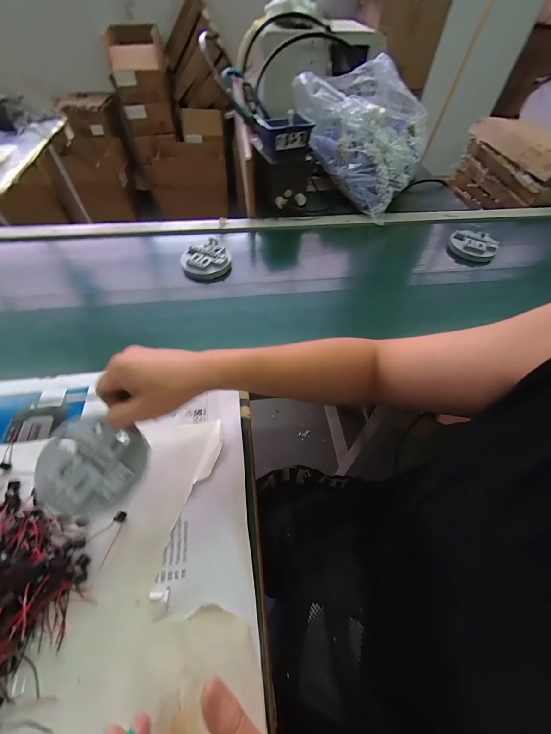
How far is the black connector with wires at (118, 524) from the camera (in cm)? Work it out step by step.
Endpoints: (124, 510), (96, 567)
Physical span ≈ 7.0 cm
Span in the image = √((124 − 96)² + (567 − 510)²) = 64 px
Focal length ≈ 300 px
Depth = focal length × physical span / span in the image = 300 × 7.0 / 64 = 32.8 cm
